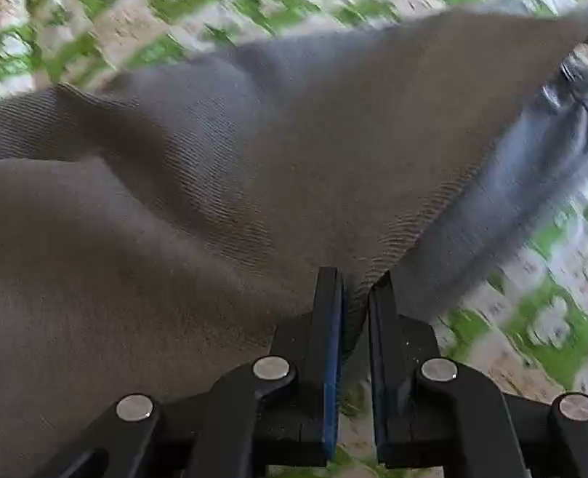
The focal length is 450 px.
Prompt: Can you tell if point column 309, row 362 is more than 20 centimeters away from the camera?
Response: No

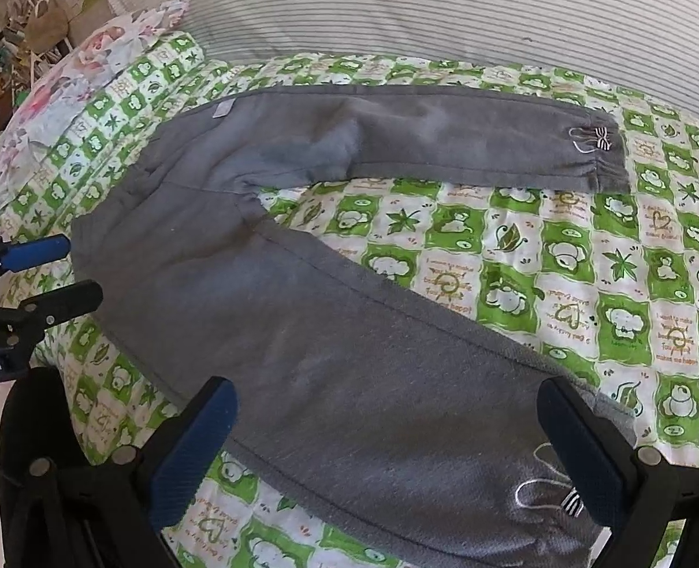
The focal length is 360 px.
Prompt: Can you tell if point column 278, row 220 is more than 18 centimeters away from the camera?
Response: Yes

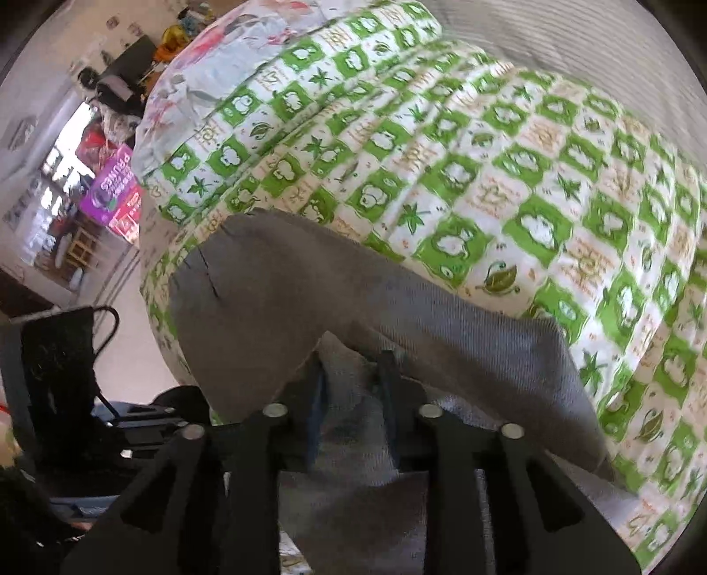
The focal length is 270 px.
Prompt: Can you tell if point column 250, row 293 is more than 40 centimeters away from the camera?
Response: No

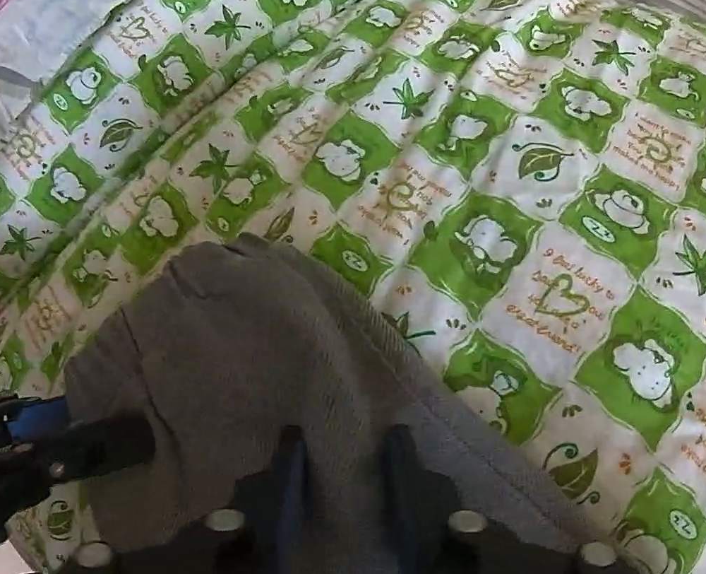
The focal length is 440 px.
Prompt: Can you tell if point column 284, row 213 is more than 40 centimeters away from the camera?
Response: No

